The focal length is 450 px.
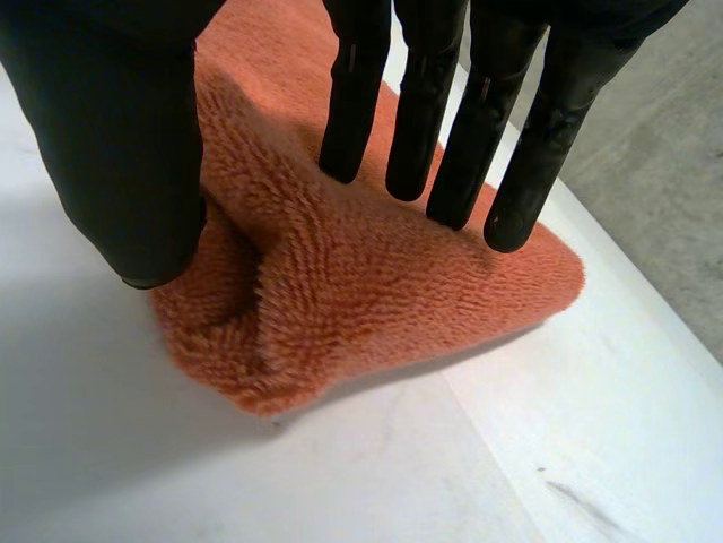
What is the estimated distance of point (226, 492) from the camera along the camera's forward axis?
0.098 metres

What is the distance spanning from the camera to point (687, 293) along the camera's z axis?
0.561 metres

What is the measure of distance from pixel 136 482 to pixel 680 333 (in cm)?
58.0

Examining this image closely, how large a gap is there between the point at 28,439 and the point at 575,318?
30.4cm

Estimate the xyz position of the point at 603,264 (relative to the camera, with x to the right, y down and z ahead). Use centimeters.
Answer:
(25.9, -0.4, 46.5)

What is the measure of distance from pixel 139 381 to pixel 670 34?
27.88 inches

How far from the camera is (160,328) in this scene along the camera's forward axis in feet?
0.375

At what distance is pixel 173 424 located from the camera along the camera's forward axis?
0.100 metres

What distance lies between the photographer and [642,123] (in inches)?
22.79

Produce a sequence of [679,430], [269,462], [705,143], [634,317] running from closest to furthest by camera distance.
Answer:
[269,462] → [679,430] → [634,317] → [705,143]

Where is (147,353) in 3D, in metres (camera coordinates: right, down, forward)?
(-0.051, 0.021, 0.107)

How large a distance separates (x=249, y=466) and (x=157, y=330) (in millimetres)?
41

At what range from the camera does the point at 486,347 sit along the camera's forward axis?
0.674ft

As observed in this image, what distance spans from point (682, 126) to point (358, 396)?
0.619m

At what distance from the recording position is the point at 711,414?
0.365m

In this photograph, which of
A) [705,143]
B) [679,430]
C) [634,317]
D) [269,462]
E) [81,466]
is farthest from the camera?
[705,143]

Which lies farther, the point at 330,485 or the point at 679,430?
the point at 679,430

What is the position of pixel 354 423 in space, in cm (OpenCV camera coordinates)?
(-0.1, 4.6, 13.2)

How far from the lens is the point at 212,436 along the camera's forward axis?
0.341ft

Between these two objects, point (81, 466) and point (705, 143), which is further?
point (705, 143)

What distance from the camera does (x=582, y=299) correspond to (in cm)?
33.8

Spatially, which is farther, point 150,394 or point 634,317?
point 634,317
